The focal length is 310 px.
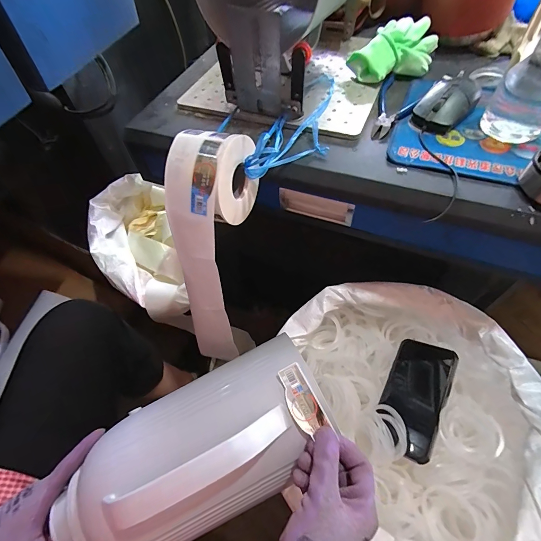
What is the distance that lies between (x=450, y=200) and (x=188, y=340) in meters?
0.888

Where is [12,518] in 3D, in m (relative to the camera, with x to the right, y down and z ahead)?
(-0.281, 0.271, 0.342)

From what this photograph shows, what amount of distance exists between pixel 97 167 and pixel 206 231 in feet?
2.484

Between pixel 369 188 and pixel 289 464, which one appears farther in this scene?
pixel 369 188

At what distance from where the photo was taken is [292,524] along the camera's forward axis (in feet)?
0.916

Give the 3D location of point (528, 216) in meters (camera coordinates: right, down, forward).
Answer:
(0.281, -0.059, 0.341)

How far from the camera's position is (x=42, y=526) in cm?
34.4

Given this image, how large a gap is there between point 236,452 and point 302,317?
26.0 centimetres

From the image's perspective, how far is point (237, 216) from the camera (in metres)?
0.402

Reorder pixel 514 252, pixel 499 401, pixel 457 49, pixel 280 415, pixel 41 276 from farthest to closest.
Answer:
pixel 41 276
pixel 457 49
pixel 499 401
pixel 514 252
pixel 280 415

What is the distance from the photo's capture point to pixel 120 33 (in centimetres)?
61.8

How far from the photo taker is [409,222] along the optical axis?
15.58 inches

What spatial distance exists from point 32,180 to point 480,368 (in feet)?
3.601

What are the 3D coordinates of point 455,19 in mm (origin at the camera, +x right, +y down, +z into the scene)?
(305, -415, 518)

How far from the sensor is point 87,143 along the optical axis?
918mm

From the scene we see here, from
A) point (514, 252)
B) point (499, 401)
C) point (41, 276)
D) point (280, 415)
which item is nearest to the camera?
point (280, 415)

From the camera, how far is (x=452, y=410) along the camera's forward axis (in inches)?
17.76

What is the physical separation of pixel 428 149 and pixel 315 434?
1.213 feet

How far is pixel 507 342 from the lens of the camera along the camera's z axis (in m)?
0.439

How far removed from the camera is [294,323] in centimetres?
51.6

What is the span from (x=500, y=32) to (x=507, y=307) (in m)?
0.614

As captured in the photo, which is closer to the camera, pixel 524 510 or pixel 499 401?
pixel 524 510

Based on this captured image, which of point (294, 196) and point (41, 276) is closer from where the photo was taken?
point (294, 196)
